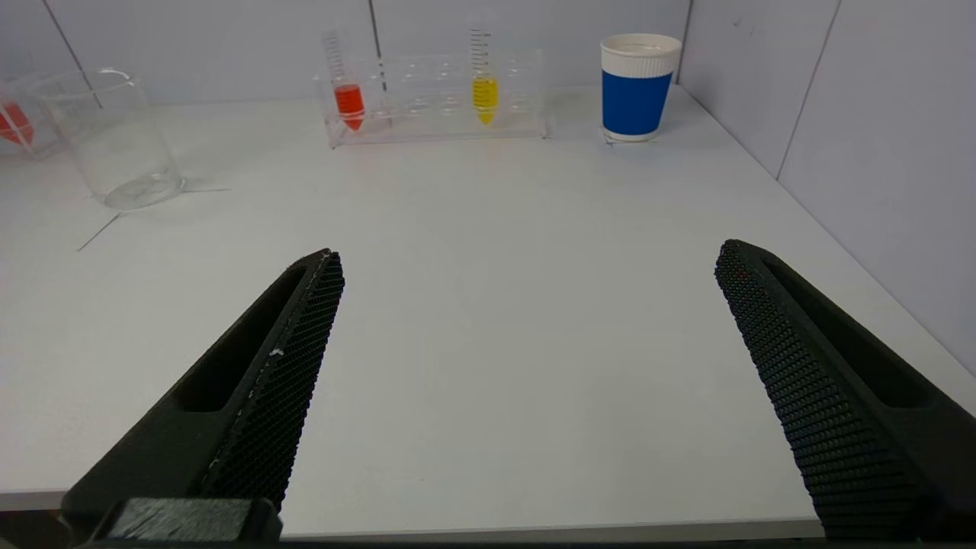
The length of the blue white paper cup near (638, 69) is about 109 millimetres.
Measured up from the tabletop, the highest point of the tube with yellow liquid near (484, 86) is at 89 millimetres.
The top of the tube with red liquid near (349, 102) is 75 millimetres above the tabletop.
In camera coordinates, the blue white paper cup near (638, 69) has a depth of 465 millimetres.
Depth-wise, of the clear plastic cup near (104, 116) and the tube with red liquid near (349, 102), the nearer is the clear plastic cup.
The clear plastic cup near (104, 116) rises 102 millimetres from the tabletop.
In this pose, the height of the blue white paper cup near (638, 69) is 91 millimetres.
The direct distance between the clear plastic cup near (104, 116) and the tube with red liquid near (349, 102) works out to 213 millimetres.
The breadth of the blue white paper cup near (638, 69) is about 64 millimetres.
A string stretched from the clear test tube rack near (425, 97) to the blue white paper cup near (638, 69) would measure 231 millimetres.
